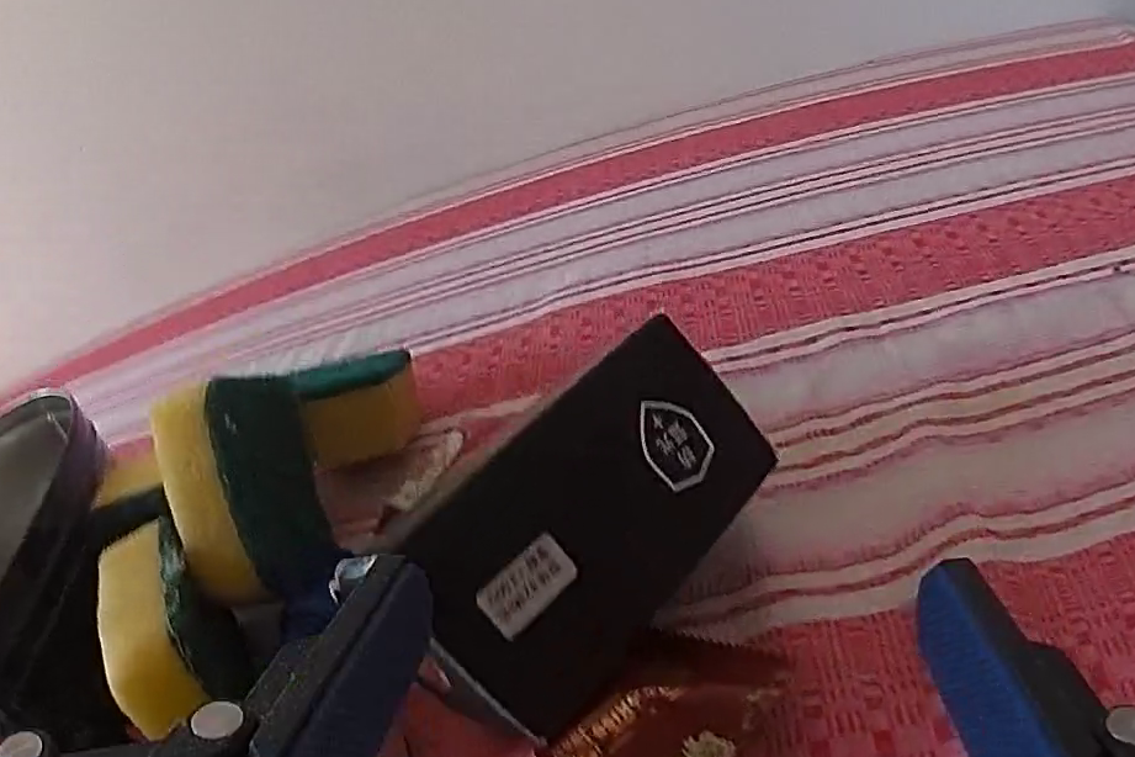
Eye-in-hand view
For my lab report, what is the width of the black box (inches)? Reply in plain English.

roughly 1.8 inches

